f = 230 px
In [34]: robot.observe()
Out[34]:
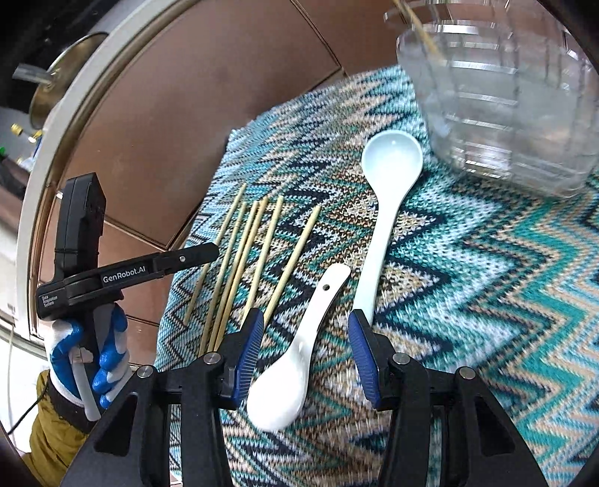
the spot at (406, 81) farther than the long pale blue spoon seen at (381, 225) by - 4 centimeters
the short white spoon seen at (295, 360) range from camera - 14 centimeters
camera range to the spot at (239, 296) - 21 centimeters
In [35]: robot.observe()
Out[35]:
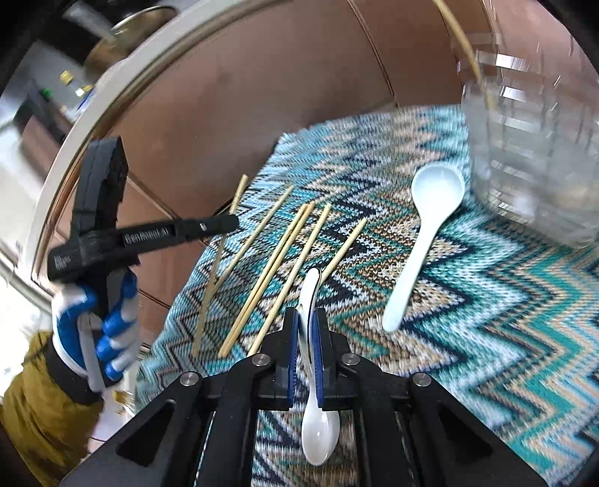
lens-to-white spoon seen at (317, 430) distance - 11 centimeters
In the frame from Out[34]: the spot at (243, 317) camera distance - 19 centimeters
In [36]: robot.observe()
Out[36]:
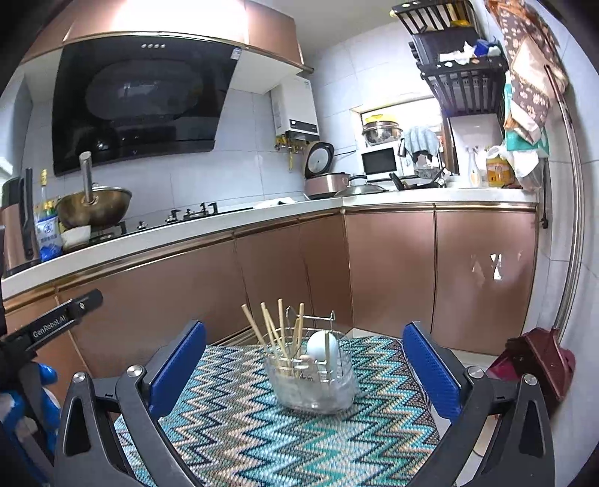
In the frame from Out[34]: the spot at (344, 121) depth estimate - 22 centimeters
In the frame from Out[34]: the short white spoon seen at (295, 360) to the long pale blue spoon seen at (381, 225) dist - 11 centimeters
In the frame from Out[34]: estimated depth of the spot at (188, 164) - 38 centimeters
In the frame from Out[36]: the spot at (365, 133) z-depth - 143 centimeters
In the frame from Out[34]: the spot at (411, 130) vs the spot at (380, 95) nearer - the spot at (411, 130)
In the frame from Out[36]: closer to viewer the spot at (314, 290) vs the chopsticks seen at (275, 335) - the chopsticks seen at (275, 335)
